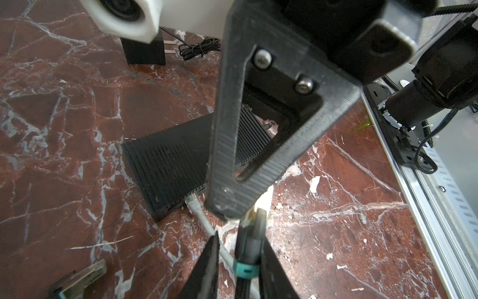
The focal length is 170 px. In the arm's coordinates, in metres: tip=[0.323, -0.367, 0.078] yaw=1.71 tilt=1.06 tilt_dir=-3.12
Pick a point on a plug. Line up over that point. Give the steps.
Plug: at (252, 241)
Spot straight below the gripper: (236, 246)
Offset right in the picture ≈ 0.003 m
Offset up in the picture ≈ 0.001 m
Picture right, in the arm's axes = (cos(yaw), sin(yaw)) = (cos(1.71), sin(1.71)) = (-0.139, 0.990)
Picture up, in the arm's axes = (-sin(yaw), cos(yaw)) = (-0.990, -0.139)
Move = offset right · picture right + offset up · picture up = 0.003 · (-0.139, 0.990) + 0.001 · (-0.990, -0.139) = (-0.001, 0.003) m
Target = tip + move = (0.323, -0.367) + (-0.001, 0.003) = (0.322, -0.364) m
Distance to move = √((-0.001)² + 0.003²) = 0.003 m
Lined up before moving (within 0.02 m)? 0.003 < 0.02, so yes
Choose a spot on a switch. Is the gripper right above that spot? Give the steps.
Switch: at (166, 166)
Spot straight below the gripper: (236, 246)
Offset right in the picture ≈ -0.054 m
Offset up in the picture ≈ 0.060 m
Picture right, in the arm's axes = (cos(yaw), sin(yaw)) = (cos(1.71), sin(1.71)) = (-0.139, 0.990)
Picture up, in the arm's axes = (-sin(yaw), cos(yaw)) = (-0.990, -0.139)
Move = offset right · picture right + offset up · picture up = -0.054 · (-0.139, 0.990) + 0.060 · (-0.990, -0.139) = (-0.052, -0.062) m
Target = tip + move = (0.323, -0.367) + (-0.052, -0.062) = (0.271, -0.429) m
Distance to move = √((-0.052)² + (-0.062)²) = 0.081 m
Lined up (within 0.02 m)? 0.081 ≥ 0.02, so no
